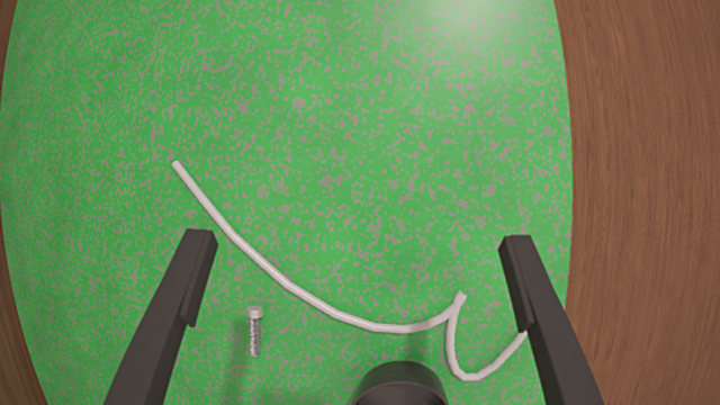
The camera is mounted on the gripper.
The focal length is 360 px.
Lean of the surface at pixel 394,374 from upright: 3°
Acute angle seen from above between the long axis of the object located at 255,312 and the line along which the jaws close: 86°
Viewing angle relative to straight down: 8°
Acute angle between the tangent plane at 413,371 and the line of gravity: 4°
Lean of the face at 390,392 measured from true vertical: 90°
